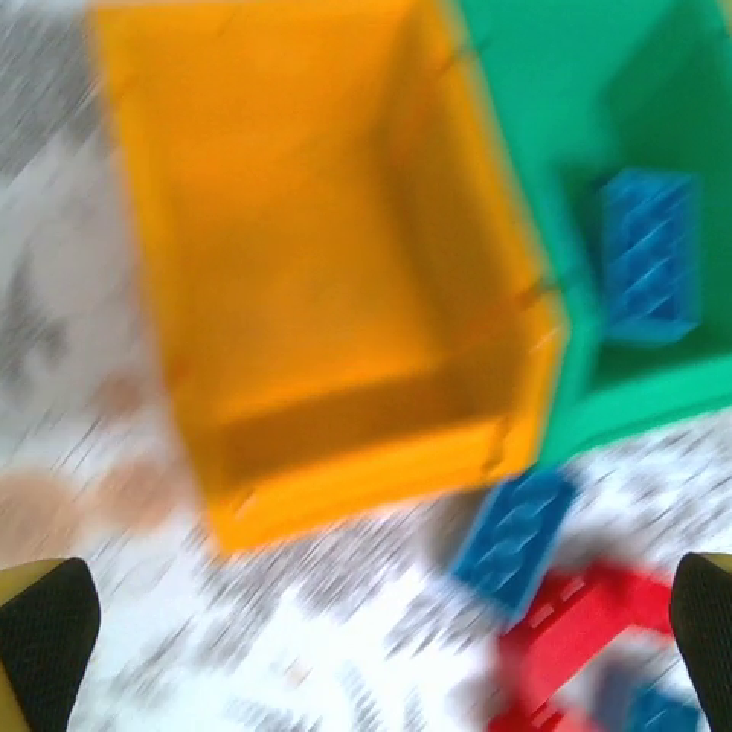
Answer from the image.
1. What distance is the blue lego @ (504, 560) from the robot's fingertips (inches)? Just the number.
5.8
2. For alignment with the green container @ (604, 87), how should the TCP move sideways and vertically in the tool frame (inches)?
right: 4.5; up: 2.7
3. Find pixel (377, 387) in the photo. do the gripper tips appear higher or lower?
lower
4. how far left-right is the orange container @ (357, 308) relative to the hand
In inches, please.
left: 0.3
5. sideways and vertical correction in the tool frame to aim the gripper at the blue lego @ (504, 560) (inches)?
right: 1.9; down: 3.7
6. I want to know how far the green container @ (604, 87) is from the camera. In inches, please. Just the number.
11.7
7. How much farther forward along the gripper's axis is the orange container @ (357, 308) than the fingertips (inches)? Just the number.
6.8
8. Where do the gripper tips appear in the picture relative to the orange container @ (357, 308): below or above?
below
